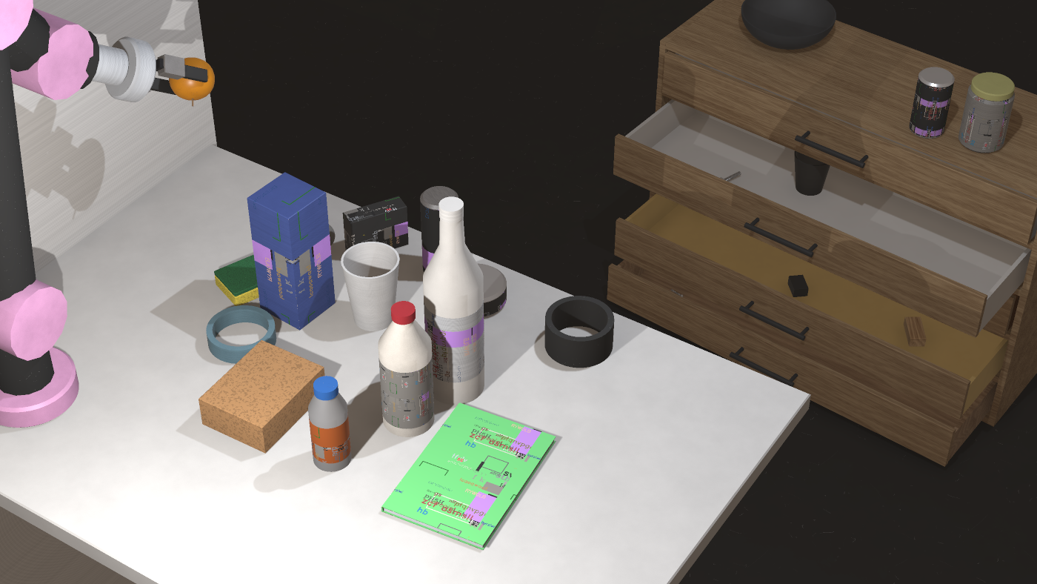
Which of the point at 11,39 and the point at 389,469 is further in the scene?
the point at 389,469

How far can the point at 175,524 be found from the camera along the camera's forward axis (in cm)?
207.8

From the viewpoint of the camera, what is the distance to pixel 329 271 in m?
2.349

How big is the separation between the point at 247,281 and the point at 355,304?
0.566 ft

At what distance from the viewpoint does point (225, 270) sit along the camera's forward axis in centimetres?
240.7

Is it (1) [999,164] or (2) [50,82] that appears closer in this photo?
(2) [50,82]

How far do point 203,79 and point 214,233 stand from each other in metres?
0.301

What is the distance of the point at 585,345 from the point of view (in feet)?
7.447

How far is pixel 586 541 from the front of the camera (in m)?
2.061

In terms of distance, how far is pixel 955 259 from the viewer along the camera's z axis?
3.308 metres

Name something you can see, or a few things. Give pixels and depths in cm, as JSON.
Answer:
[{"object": "bottle", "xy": [406, 373], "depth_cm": 212.2}, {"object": "box", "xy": [292, 250], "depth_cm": 225.9}]

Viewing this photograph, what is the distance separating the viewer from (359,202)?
4.022m

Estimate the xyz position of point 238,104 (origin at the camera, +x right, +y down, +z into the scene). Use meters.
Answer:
(-0.710, -0.476, 4.332)

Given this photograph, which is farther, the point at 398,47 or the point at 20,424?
the point at 398,47

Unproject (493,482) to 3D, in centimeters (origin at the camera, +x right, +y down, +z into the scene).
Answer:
(-3.1, 23.6, 212.2)

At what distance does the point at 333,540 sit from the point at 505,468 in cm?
23.5

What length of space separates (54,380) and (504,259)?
1751mm

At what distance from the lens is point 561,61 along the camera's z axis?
4.493 meters
